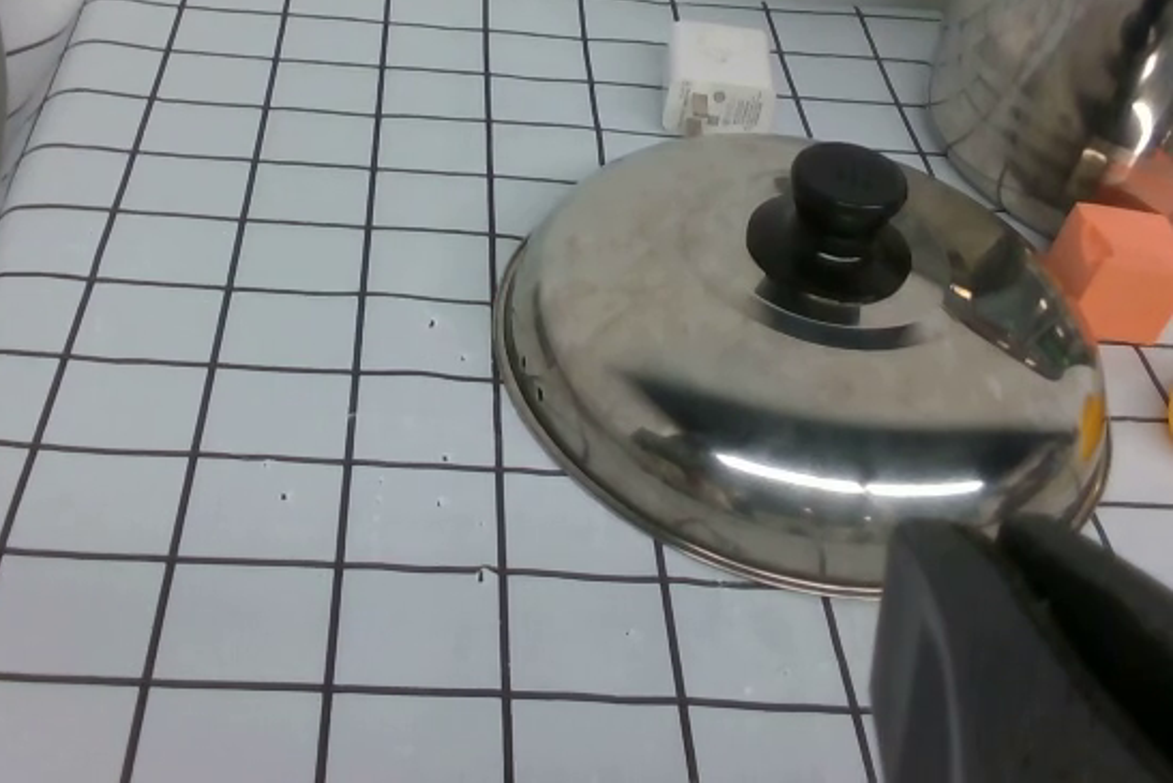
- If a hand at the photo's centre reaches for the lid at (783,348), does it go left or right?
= right
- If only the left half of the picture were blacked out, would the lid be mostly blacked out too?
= no
